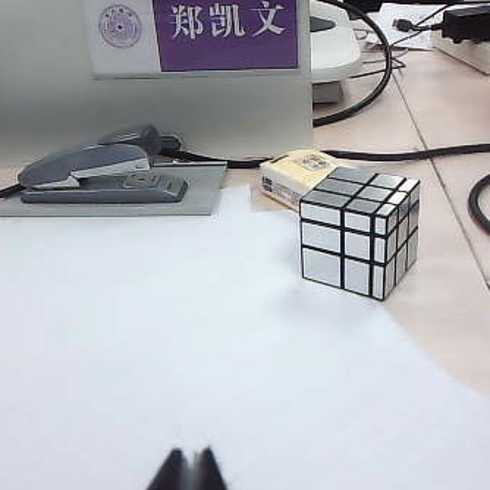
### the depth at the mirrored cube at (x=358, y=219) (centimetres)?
38.8 cm

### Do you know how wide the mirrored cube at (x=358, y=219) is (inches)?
3.0 in

